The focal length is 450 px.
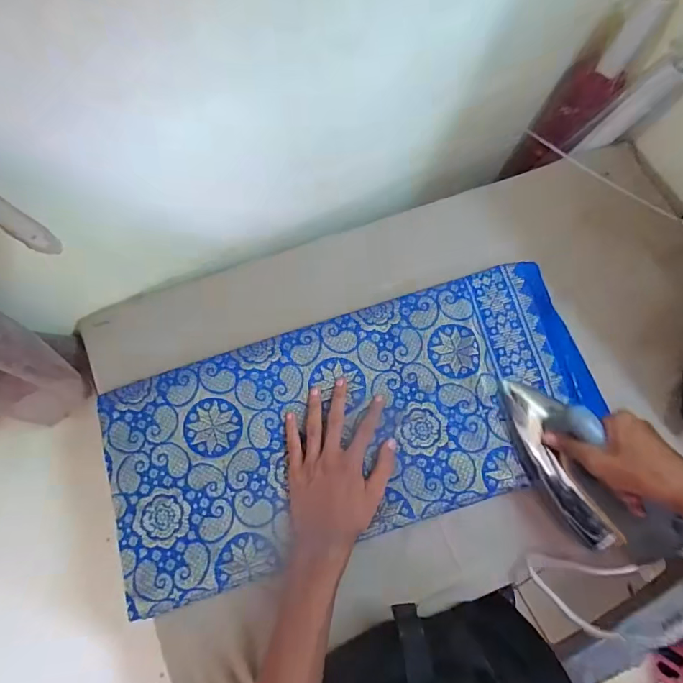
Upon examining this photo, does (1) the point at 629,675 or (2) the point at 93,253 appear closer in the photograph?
(2) the point at 93,253

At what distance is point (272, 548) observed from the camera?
50.3 centimetres

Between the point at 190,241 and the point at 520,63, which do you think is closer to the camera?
the point at 190,241

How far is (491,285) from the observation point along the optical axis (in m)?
0.588

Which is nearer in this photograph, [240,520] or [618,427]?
[618,427]

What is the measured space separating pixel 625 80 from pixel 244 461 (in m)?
0.700

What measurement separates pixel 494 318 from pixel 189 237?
395mm

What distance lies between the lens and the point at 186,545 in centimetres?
49.9

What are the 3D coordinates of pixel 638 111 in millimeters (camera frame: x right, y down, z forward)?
(396, -307, 606)

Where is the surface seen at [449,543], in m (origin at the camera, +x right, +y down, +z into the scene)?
(0.122, 0.226, 0.511)

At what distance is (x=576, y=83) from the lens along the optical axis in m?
0.652

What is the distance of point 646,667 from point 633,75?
38.15 inches

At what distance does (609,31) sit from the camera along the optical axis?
0.580 meters

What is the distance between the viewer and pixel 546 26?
589mm

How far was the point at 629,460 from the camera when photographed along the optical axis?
1.340 ft

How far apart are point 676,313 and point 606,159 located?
24.8cm

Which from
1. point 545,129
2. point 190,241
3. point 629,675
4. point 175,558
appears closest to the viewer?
point 175,558

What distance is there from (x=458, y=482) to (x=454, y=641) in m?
0.151

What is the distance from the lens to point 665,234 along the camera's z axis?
2.036ft

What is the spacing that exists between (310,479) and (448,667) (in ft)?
0.687

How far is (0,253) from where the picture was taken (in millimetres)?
414

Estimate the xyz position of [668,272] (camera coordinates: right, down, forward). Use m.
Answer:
(0.440, -0.093, 0.611)

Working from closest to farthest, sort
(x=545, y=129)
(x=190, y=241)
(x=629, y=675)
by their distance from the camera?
1. (x=190, y=241)
2. (x=545, y=129)
3. (x=629, y=675)
